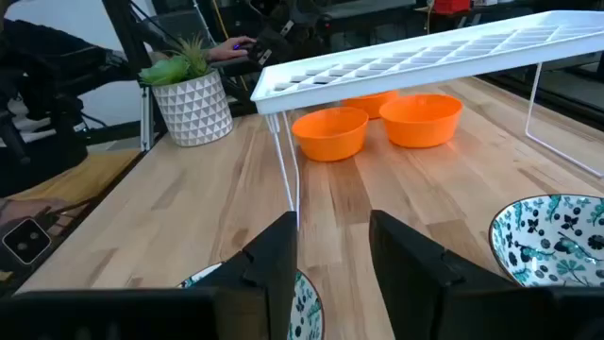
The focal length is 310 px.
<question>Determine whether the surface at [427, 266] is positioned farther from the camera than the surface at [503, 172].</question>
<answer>no</answer>
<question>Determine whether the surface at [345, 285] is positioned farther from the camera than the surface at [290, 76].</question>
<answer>no</answer>
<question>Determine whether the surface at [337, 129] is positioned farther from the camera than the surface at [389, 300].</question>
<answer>yes</answer>
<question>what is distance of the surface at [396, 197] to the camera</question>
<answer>The camera depth at the surface at [396, 197] is 14.1 in.</answer>
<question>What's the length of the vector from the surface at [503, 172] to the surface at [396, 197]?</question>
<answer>In the real scene, the surface at [503, 172] and the surface at [396, 197] are separated by 5.2 in, point to point.</answer>
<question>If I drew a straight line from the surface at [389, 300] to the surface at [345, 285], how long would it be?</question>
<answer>Between the surface at [389, 300] and the surface at [345, 285], the distance is 7.5 in.</answer>
